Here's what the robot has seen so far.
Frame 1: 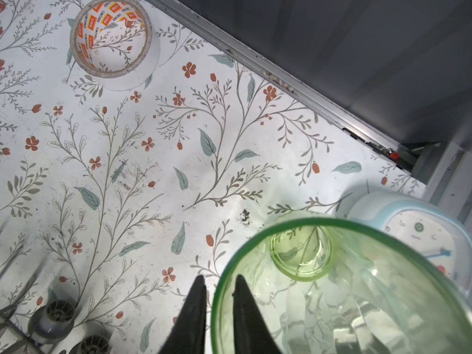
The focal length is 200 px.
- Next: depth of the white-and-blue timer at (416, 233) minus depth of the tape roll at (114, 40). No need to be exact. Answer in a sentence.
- Depth difference is -36mm.
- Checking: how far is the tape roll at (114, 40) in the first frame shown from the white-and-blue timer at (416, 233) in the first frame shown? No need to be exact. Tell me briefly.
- 362mm or so.
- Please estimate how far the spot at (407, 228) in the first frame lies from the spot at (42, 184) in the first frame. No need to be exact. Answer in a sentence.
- My estimate is 367mm.
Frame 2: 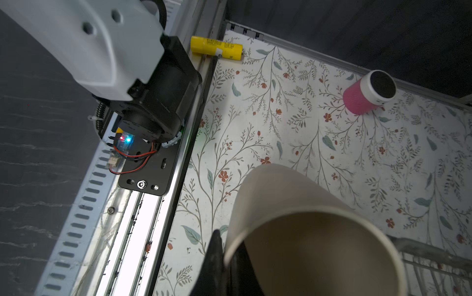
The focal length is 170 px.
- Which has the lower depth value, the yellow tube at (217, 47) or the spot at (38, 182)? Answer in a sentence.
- I'd say the spot at (38, 182).
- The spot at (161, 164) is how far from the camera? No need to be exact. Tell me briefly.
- Roughly 258mm from the viewpoint.
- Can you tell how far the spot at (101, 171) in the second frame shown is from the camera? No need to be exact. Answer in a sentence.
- I'd estimate 246mm.
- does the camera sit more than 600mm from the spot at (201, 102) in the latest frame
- No.
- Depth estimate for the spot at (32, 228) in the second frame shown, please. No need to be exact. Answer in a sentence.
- It's 215mm away.
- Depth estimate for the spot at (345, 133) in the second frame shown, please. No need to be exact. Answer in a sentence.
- Its depth is about 332mm.
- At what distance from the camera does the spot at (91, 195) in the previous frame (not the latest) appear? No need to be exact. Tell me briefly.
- Depth: 207mm.
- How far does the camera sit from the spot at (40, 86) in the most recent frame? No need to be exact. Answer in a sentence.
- The depth is 261mm.
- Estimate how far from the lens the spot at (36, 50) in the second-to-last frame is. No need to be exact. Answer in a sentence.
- It's roughly 218mm from the lens.
